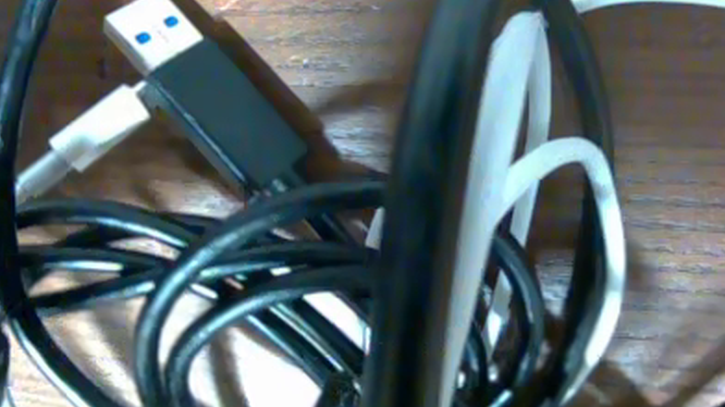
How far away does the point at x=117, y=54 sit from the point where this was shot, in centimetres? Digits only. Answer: 11.4
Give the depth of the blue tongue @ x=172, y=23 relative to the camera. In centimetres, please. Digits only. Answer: 10.6
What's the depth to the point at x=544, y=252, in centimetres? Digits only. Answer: 10.6
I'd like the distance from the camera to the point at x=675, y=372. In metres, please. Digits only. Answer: 0.108
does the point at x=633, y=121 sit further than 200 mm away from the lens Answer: no
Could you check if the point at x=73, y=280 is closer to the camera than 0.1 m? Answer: no
